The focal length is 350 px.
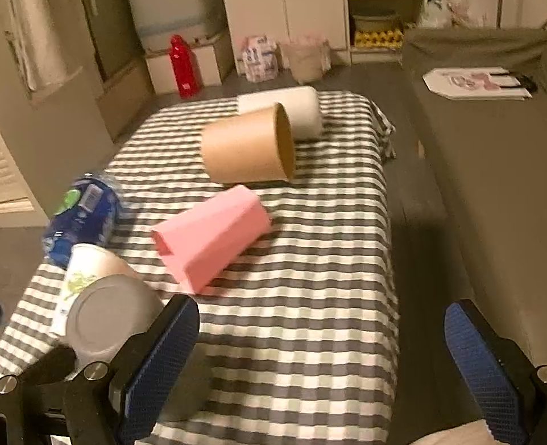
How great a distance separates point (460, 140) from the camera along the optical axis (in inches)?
28.81

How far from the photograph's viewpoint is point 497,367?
0.069 m

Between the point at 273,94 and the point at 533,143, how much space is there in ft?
2.252

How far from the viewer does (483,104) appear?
2.705 feet

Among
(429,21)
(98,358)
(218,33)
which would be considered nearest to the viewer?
(98,358)

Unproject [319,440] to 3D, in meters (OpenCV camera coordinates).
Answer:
(0.025, 0.143, 0.197)

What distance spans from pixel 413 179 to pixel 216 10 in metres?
1.588

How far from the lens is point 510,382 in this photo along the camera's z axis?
6.3 cm

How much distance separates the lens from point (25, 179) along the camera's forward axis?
112.0 cm

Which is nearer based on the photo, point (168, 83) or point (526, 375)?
point (526, 375)

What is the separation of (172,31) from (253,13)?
19.32 inches

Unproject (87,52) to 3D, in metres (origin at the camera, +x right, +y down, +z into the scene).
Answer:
(-0.926, -0.784, 1.370)

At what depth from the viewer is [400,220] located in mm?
1029

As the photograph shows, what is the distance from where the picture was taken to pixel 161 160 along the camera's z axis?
0.486 metres

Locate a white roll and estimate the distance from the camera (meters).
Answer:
(290,112), 0.410 meters

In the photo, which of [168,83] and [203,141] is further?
[168,83]

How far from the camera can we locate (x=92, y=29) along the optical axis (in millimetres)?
1462

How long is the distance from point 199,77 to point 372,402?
209.7 cm
